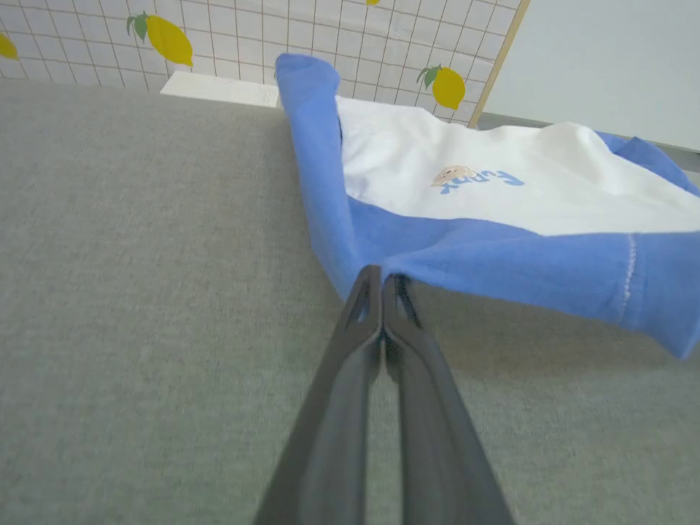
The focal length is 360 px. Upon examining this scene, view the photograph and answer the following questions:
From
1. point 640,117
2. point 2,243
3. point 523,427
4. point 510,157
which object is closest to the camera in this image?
point 523,427

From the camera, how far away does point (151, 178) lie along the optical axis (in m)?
0.223

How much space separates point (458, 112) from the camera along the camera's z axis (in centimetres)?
81.9

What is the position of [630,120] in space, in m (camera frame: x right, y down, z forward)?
(0.885, -0.448, 1.038)

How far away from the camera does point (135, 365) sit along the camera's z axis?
0.152m

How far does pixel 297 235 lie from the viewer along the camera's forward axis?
209 mm

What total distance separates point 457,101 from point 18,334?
2.812ft

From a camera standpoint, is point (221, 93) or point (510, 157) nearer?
point (510, 157)

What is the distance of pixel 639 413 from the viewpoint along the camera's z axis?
173mm

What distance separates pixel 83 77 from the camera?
0.730 metres

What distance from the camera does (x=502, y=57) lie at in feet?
2.368

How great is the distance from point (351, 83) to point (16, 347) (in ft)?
2.489

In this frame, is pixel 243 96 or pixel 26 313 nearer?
pixel 26 313

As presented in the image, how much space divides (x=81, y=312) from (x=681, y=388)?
0.311m

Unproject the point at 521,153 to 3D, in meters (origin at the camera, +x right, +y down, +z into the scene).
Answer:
(0.148, -0.095, 0.295)

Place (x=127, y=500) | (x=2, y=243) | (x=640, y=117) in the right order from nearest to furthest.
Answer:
(x=127, y=500), (x=2, y=243), (x=640, y=117)

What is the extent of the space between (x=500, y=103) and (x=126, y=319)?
1.100 meters

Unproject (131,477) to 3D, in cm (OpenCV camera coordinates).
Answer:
(-7.8, 7.7, 13.0)

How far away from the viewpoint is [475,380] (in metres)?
0.170

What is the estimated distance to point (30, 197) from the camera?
0.660 ft

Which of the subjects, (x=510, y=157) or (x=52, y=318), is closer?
(x=52, y=318)

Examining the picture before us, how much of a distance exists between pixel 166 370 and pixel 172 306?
3.1 cm

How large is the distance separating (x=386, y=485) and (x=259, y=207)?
6.32 inches
